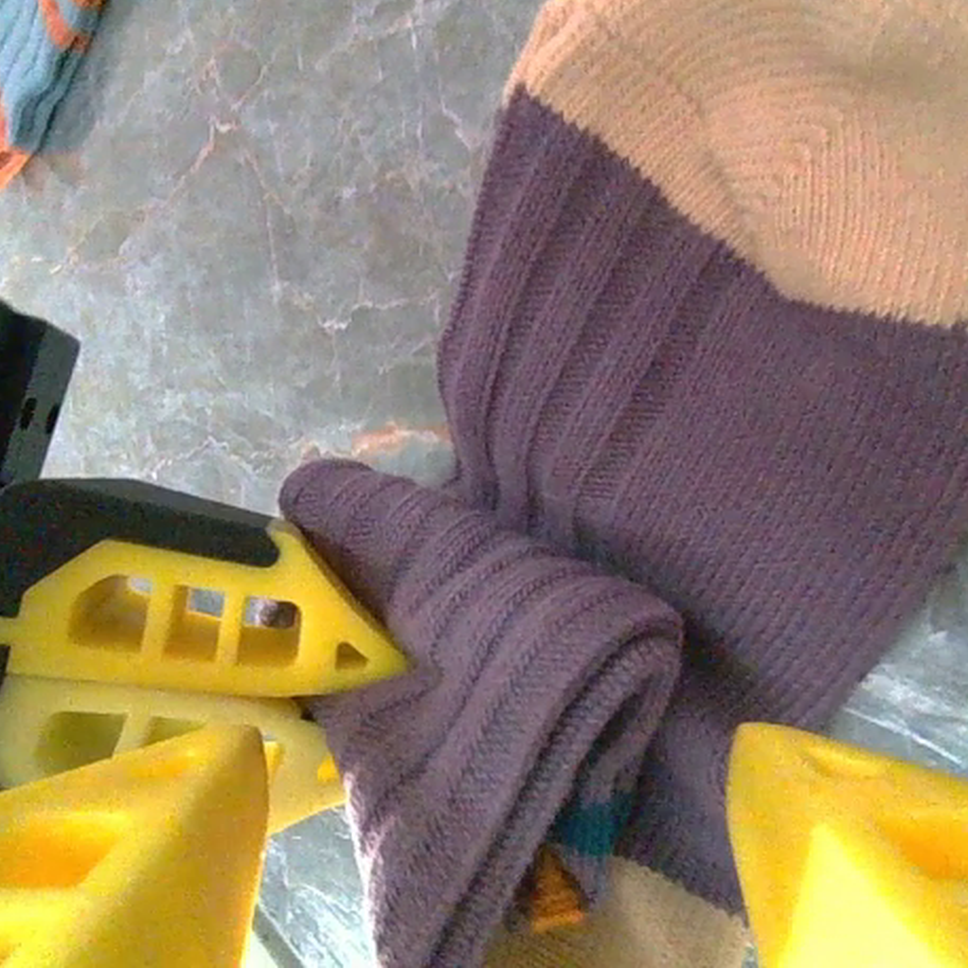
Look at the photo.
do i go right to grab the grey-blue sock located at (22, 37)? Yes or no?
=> no
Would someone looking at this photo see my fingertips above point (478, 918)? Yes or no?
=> yes
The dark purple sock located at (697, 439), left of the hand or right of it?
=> right
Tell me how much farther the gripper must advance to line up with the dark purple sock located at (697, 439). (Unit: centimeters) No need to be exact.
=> 4 cm
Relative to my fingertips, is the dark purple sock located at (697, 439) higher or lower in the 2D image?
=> higher
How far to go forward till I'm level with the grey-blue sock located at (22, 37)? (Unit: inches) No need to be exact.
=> 10 in
